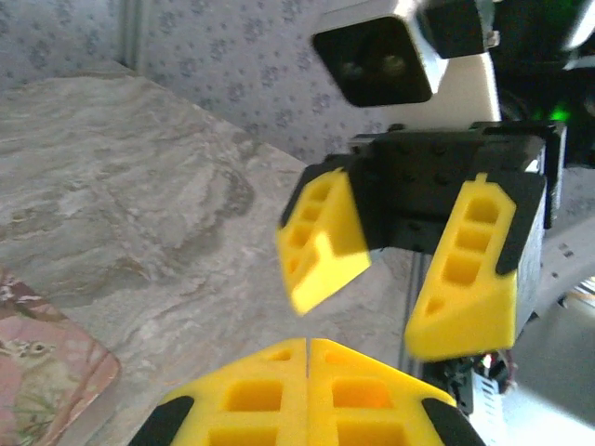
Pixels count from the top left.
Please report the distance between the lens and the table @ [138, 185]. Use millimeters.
527mm.
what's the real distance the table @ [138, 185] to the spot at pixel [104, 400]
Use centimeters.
32.7cm.
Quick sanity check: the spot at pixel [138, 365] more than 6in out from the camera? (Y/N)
Y.
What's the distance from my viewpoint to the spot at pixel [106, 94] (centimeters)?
64.9cm.
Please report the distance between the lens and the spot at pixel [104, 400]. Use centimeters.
27.6cm.
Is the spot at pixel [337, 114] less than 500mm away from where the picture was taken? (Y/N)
N.
